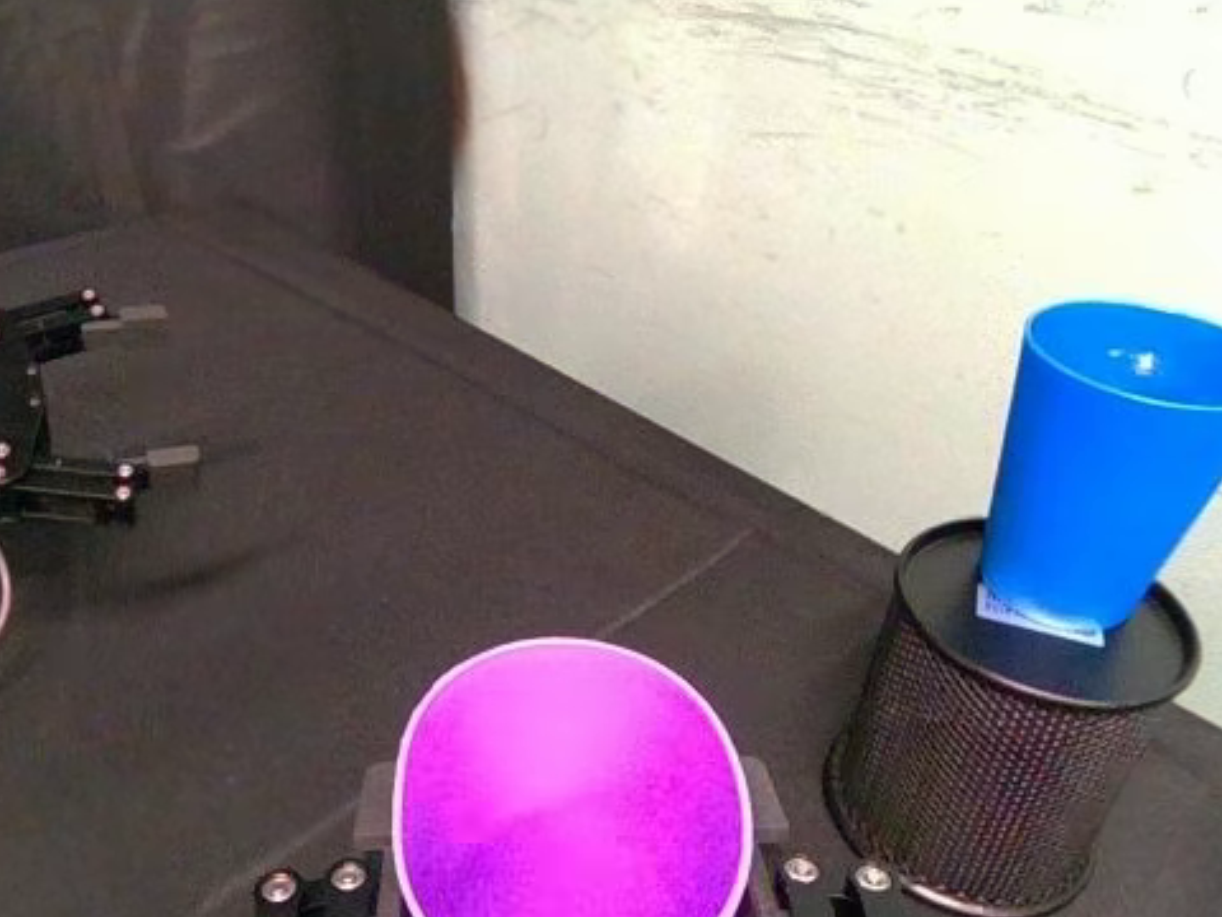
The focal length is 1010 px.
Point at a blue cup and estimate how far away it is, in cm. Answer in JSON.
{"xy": [1146, 462], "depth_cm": 25.1}
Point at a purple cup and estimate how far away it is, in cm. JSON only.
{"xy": [571, 796], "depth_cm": 17.1}
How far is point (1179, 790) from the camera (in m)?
0.359
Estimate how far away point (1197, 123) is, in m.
0.538
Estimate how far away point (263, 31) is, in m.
0.831
